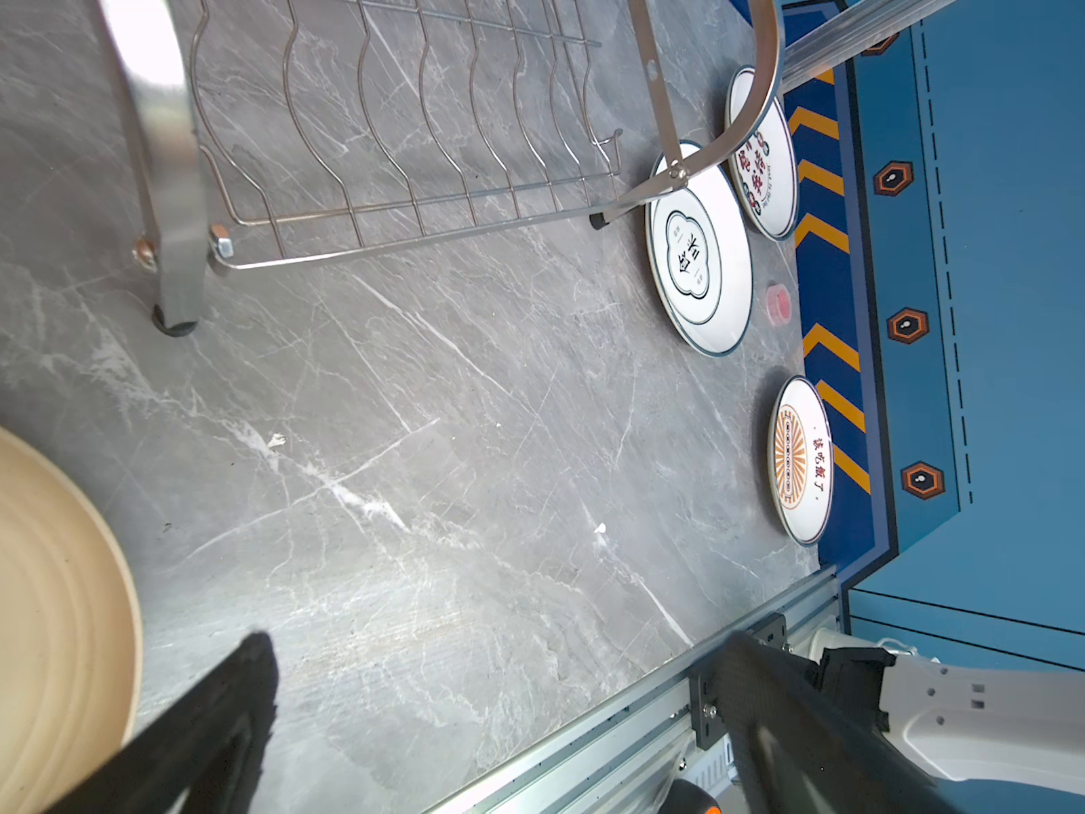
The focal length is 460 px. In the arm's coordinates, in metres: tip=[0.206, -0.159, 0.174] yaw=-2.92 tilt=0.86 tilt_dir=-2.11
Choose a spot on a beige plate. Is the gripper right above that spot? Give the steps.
Beige plate: pixel (4, 625)
Where the gripper would land: (285, 546)
Offset right in the picture: about -0.093 m
Offset up in the picture: about -0.016 m
Picture right, in the arm's axes = (cos(yaw), sin(yaw)) = (cos(-2.92), sin(-2.92)) = (-0.976, -0.220)
Picture up, in the arm's axes = (-sin(yaw), cos(yaw)) = (0.220, -0.976)
Move = offset right * picture right + offset up * picture up = -0.093 * (-0.976, -0.220) + (-0.016) * (0.220, -0.976) = (0.087, 0.036) m
Goal = tip + move = (0.206, -0.159) + (0.087, 0.036) = (0.293, -0.123) m
Length of the move = sqrt(0.087^2 + 0.036^2) = 0.094 m
Lined up (within 0.02 m)? 0.094 >= 0.02, so no
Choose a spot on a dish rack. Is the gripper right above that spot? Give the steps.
Dish rack: pixel (560, 171)
Where the gripper would land: (285, 546)
Offset right in the picture: about 0.189 m
Offset up in the picture: about 0.249 m
Picture right, in the arm's axes = (cos(yaw), sin(yaw)) = (cos(-2.92), sin(-2.92)) = (-0.976, -0.220)
Picture up, in the arm's axes = (-sin(yaw), cos(yaw)) = (0.220, -0.976)
Move = offset right * picture right + offset up * picture up = 0.189 * (-0.976, -0.220) + 0.249 * (0.220, -0.976) = (-0.130, -0.285) m
Goal = tip + move = (0.206, -0.159) + (-0.130, -0.285) = (0.076, -0.444) m
Length of the move = sqrt((-0.130)^2 + (-0.285)^2) = 0.313 m
Lined up (within 0.02 m)? 0.313 >= 0.02, so no
